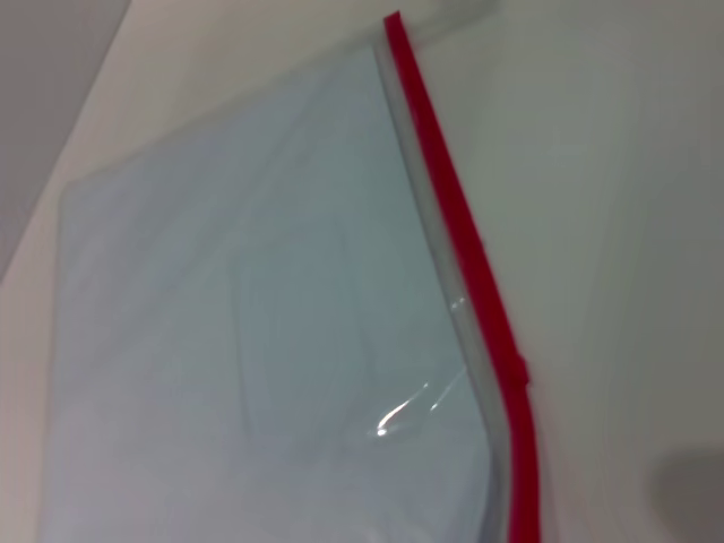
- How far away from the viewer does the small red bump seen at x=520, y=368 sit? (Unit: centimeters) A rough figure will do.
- Roughly 24cm from the viewpoint.
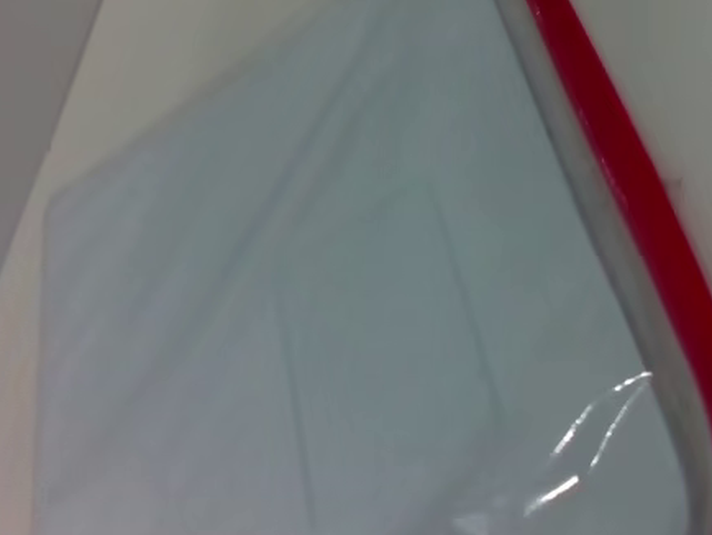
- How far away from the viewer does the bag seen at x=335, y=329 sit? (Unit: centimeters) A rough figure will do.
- Roughly 29cm from the viewpoint.
